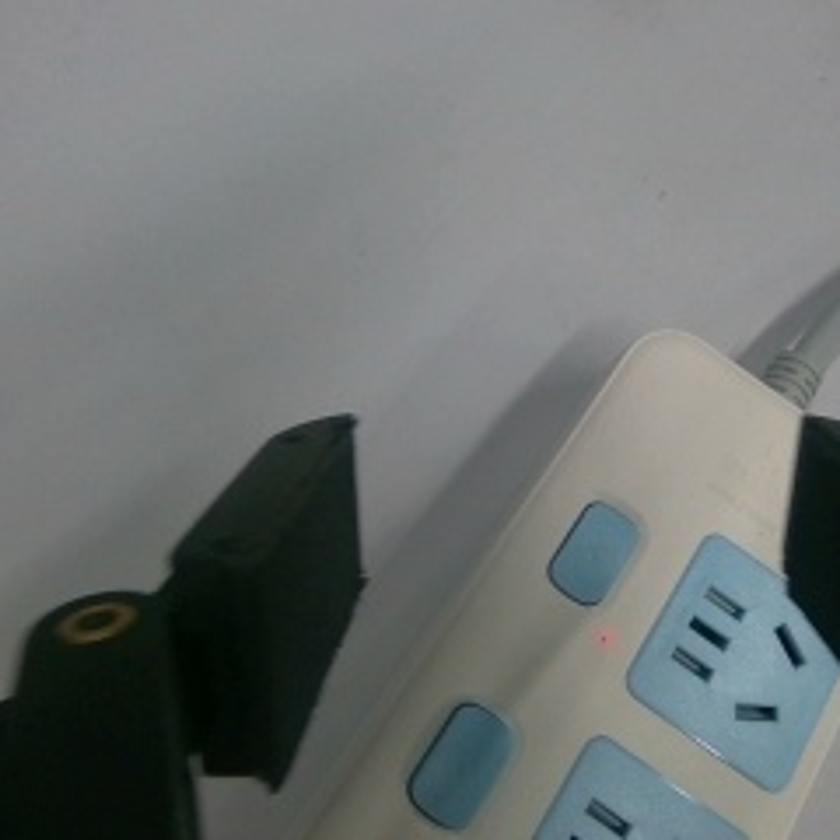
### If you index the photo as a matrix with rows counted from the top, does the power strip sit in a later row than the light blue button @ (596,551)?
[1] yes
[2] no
[1] yes

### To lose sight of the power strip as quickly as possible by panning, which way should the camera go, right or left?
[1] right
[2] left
[2] left

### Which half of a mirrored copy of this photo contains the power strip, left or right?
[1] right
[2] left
[2] left

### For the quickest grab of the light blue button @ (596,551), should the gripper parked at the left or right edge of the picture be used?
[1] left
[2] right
[2] right

